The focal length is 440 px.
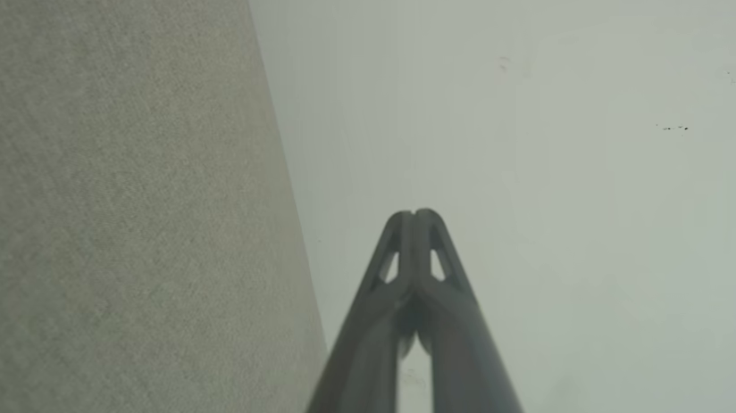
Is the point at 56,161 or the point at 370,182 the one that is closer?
the point at 56,161

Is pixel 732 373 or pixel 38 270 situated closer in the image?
pixel 38 270

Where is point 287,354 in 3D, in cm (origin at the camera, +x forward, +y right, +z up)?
(41.1, -7.1, -13.3)

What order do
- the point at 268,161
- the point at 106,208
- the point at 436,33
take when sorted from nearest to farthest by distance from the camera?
the point at 106,208 → the point at 268,161 → the point at 436,33

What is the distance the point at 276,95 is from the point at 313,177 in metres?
0.133

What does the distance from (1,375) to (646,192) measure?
72.1 centimetres

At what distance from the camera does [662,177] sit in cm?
60.3

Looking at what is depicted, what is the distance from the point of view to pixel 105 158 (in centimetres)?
19.7

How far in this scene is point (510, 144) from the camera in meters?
0.601

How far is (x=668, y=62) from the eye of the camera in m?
0.507

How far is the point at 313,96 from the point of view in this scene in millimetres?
600

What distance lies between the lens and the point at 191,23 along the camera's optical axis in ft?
0.848

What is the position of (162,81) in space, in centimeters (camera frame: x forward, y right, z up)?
(23.3, -10.2, 6.3)

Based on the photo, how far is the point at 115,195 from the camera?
203 millimetres

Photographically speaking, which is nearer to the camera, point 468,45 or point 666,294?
point 468,45

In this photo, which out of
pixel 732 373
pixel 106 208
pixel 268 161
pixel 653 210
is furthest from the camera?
pixel 732 373

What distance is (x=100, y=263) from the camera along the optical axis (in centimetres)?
19.6

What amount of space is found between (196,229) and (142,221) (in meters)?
0.046

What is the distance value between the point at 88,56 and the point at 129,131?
0.035 m

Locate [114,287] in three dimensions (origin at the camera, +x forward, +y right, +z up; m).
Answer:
(0.203, -0.107, -0.035)

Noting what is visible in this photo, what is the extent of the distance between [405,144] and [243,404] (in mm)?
402

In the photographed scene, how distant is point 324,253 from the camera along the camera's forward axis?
2.503 ft

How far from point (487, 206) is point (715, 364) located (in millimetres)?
610
